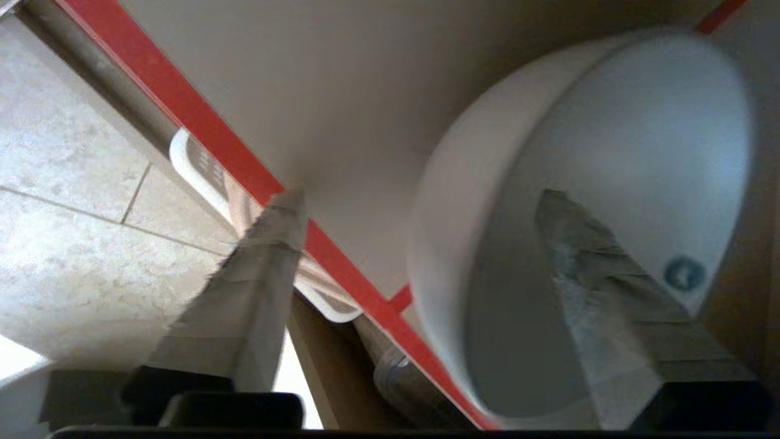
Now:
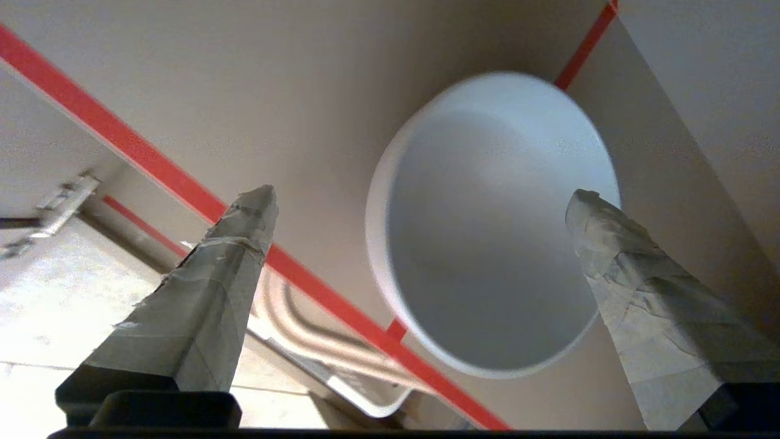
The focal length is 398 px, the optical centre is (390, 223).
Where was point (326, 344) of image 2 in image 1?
[304, 265]
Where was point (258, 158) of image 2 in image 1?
[279, 57]
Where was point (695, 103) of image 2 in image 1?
out of view
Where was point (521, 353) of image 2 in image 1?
[545, 390]
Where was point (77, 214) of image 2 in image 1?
[16, 14]
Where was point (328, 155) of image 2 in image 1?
[380, 75]
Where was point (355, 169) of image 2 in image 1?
[409, 103]
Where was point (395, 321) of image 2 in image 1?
[402, 292]
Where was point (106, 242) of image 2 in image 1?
[57, 60]
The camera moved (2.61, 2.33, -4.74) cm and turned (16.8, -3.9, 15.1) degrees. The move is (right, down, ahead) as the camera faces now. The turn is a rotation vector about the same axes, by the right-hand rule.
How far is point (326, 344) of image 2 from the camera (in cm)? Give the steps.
Same point in image 1: (304, 265)
Lens distortion: small
Without the rotation = (304, 265) rotated by (-16.8, 3.9, -15.1) degrees = (357, 408)
Disparity in y = 408 - 344 = 64 px
Pixels from centre = 408 - 223 = 185 px
Depth = (focal length × move down - pixels from centre × move ahead) / disparity = (398 × 2.33 - 185 × (-4.74)) / 64 = (927.34 - (-876.9)) / 64 = 1804.24 / 64 = 28.2 cm
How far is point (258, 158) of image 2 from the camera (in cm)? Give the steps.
Same point in image 1: (279, 57)
Lens distortion: small
Without the rotation = (279, 57) rotated by (-16.8, 3.9, -15.1) degrees = (292, 210)
Disparity in y = 210 - 158 = 52 px
Pixels from centre = 210 - 223 = -13 px
Depth = (focal length × move down - pixels from centre × move ahead) / disparity = (398 × 2.33 - (-13) × (-4.74)) / 52 = (927.34 - 61.62) / 52 = 865.72 / 52 = 16.6 cm
